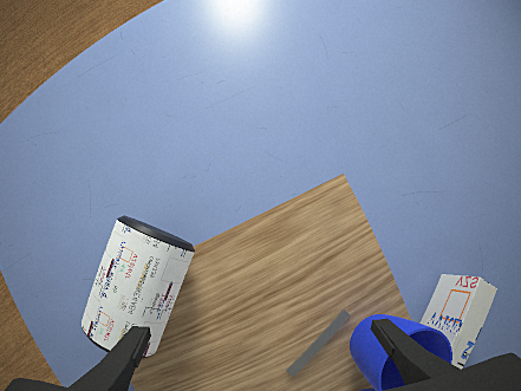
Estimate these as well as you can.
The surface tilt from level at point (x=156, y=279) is 39 deg.
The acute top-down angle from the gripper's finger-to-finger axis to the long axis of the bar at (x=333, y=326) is 47 deg.
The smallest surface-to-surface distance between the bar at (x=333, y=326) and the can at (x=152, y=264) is 12.6 centimetres.
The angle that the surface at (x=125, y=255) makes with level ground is 8 deg.
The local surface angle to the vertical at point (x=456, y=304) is 0 deg.
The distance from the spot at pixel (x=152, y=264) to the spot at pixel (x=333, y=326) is 18.1 centimetres.
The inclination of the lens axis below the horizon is 79 deg.
